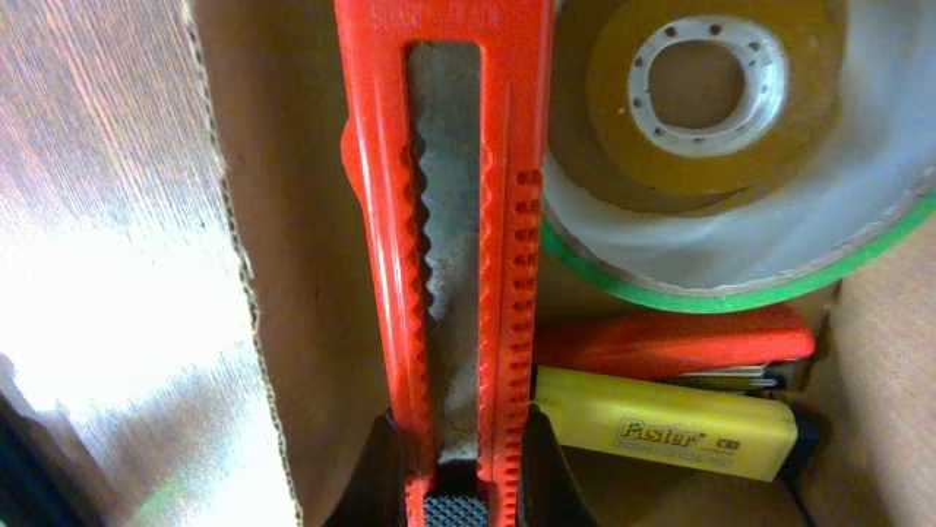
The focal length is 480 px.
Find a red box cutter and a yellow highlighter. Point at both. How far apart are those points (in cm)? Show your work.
Red box cutter: pixel (446, 220), depth ≈ 6.9 cm
Yellow highlighter: pixel (666, 426), depth ≈ 14.6 cm
Offset in the image plane ≈ 8.6 cm
Depth offset = 14.6 − 6.9 = 7.7 cm
Straight-line distance = √(offset in the image plane² + depth offset²) = √(8.6² + 7.7²) = 11.5 cm
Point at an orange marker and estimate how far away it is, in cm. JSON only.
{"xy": [673, 344], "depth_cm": 15.1}
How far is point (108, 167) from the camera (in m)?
0.179
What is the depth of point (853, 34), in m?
0.120
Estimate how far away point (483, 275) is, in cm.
7.0
